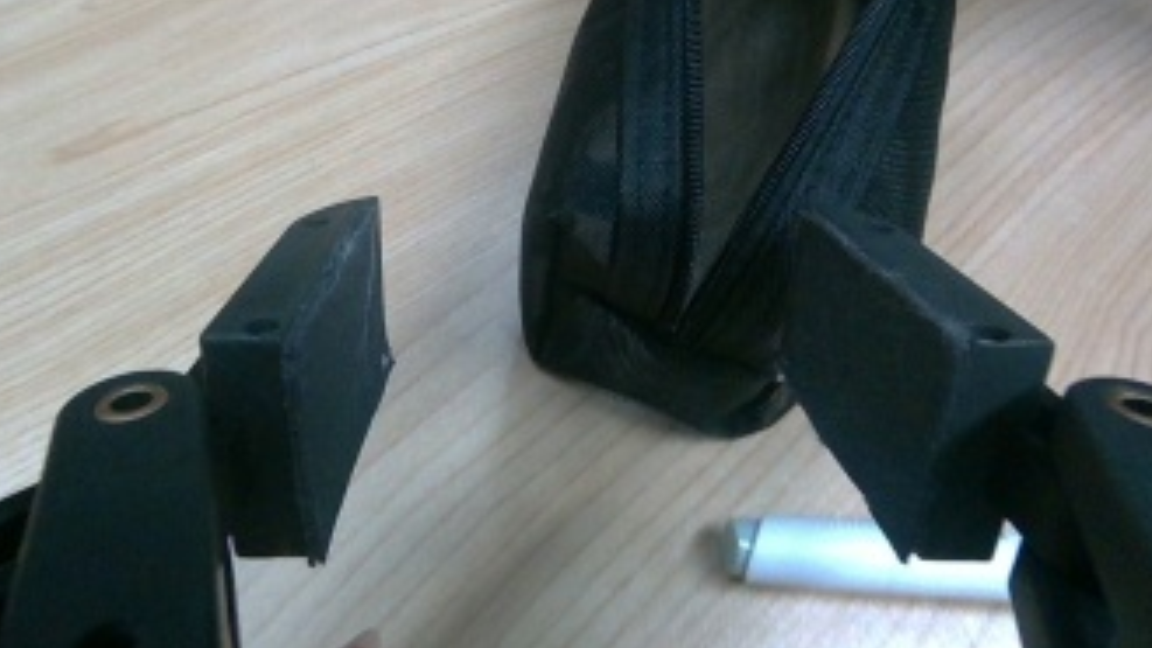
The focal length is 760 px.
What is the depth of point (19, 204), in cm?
18.7
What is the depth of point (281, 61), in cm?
22.3
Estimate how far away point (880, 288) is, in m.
0.08
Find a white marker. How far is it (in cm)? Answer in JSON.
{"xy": [814, 555], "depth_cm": 14.1}
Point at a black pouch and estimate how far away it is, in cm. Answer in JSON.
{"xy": [747, 106], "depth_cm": 22.1}
